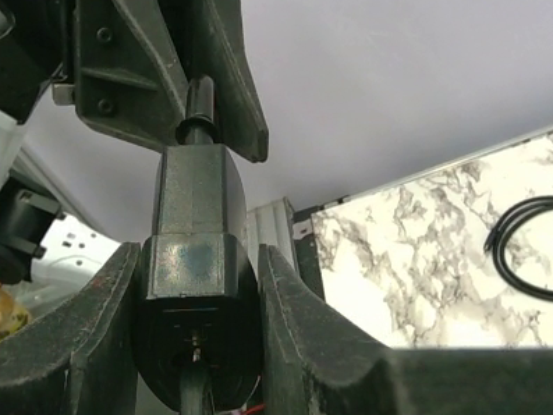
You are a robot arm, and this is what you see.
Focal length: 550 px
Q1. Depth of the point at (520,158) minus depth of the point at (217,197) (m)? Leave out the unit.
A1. 0.608

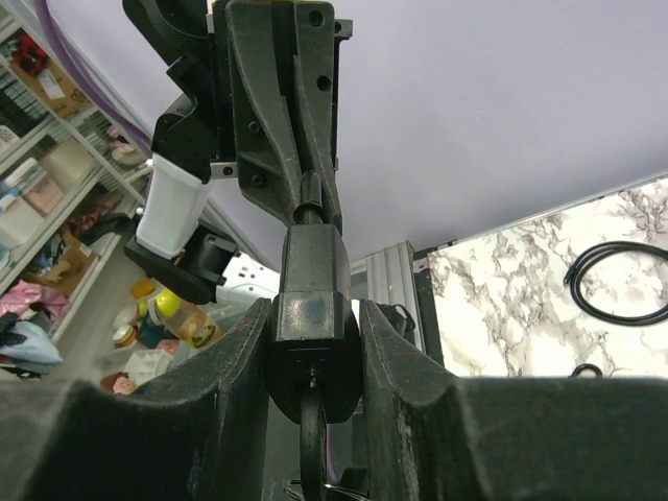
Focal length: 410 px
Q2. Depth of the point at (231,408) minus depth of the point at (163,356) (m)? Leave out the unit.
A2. -1.863

